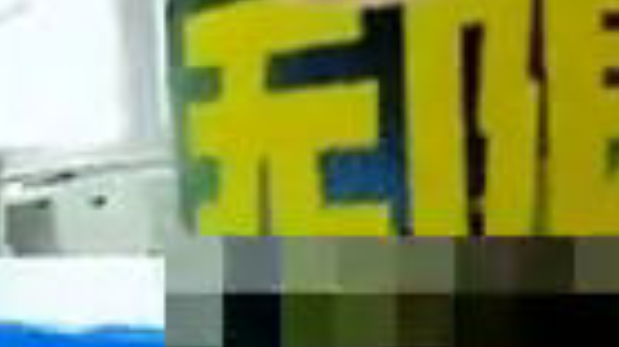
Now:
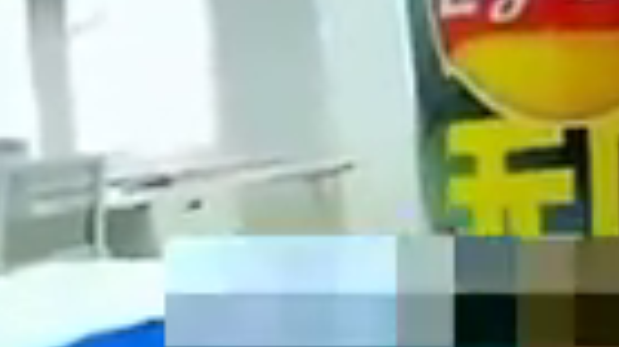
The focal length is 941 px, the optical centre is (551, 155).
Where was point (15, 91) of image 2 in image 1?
out of view
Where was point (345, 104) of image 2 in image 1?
hidden
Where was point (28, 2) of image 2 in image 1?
out of view
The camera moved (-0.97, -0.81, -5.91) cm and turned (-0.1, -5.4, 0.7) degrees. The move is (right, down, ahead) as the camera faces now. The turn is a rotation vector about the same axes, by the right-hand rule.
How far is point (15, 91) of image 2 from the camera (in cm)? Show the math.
Same point in image 1: out of view, so can't triangulate
Estimated depth ≈ 528.4 cm
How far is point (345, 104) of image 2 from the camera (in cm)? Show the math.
Same point in image 1: hidden, so can't triangulate
Estimated depth ≈ 434.2 cm
